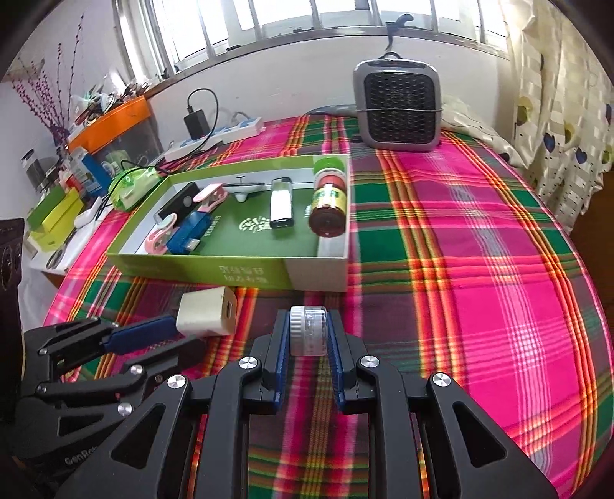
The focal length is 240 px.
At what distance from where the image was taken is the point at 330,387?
0.118 m

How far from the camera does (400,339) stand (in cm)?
12.8

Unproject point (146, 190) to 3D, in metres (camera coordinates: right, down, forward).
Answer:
(-0.276, -0.116, 0.332)

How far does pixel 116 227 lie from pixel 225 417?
0.411m

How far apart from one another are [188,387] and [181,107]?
0.710 m

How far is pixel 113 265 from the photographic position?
0.239 meters

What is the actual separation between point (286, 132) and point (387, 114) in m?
0.225

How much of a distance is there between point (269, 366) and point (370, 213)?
16.8 centimetres

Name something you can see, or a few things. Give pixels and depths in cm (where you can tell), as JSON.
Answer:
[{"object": "white power strip", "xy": [219, 134], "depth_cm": 43.4}, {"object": "white lid", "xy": [307, 330], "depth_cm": 10.8}, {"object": "red sauce jar", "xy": [328, 203], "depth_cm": 17.5}, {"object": "cluttered side table", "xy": [78, 242]}, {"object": "box", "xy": [215, 269], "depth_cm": 15.8}, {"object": "plug", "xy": [207, 314], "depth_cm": 14.1}]

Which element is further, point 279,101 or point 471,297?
point 279,101

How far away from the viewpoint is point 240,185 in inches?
9.18

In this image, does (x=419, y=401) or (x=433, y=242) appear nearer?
(x=419, y=401)

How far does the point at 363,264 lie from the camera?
17.0 centimetres

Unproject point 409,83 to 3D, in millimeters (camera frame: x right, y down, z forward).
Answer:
(126, -210, 208)

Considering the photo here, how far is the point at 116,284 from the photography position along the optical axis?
21.2cm

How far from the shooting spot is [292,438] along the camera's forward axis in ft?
0.329

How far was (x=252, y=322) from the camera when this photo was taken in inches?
6.10

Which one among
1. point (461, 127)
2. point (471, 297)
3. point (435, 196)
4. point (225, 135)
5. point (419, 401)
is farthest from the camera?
point (225, 135)
